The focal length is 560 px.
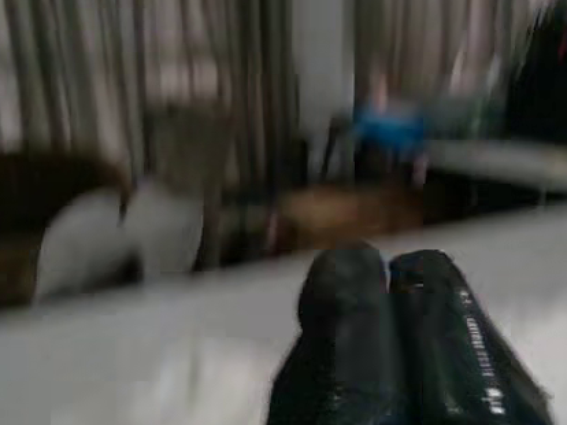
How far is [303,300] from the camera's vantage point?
0.087 metres

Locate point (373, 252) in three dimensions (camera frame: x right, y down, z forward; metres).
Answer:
(0.016, 0.007, 0.097)

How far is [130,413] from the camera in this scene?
42.9 centimetres

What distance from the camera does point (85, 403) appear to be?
0.448 metres

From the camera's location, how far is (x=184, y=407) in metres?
0.428

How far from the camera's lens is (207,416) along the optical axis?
415 millimetres

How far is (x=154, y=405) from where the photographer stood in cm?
43.6

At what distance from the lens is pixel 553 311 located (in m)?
0.497

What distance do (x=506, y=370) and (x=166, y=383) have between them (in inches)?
17.21

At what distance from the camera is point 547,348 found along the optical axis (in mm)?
441

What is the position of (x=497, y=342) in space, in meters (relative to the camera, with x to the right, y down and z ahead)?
(0.027, 0.016, 0.067)

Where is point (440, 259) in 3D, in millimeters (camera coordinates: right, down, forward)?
(26, 8, 89)

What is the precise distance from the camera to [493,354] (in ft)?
0.211

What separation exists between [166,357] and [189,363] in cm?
3.2
